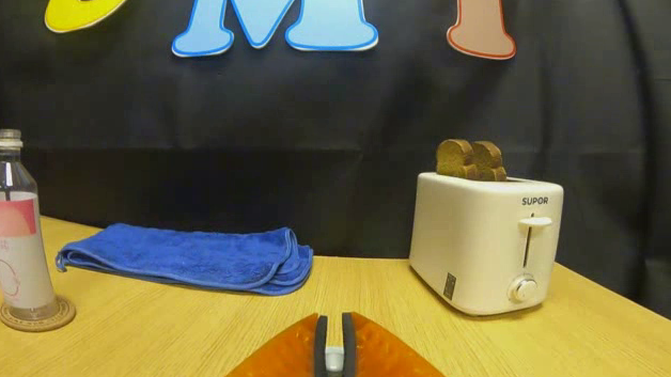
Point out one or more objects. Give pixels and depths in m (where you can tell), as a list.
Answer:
- wooden tabletop (607, 375)
- blue towel (185, 260): 0.412 m
- white toaster (486, 241): 0.315 m

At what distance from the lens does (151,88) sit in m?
0.50

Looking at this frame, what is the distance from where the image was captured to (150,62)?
48.9 centimetres

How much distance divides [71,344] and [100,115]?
1.544ft

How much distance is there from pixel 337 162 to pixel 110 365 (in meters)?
0.44

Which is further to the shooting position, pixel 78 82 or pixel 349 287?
pixel 78 82

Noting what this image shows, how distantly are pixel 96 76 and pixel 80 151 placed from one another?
0.534ft

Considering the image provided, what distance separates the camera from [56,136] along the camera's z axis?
48.8 cm

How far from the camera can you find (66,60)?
46.5cm

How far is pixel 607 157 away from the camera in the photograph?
0.48m

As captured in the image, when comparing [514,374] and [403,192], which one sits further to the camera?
[403,192]

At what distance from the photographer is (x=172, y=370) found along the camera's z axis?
20.8cm

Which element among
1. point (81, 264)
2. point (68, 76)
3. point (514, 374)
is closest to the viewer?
point (514, 374)

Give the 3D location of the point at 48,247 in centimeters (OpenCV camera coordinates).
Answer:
(-46.6, 11.9, 39.9)

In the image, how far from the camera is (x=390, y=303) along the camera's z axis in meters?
0.38

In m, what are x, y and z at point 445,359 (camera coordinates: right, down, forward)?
(0.095, 0.169, 0.250)

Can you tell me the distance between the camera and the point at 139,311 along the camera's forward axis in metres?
0.29

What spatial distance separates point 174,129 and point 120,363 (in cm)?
42.5
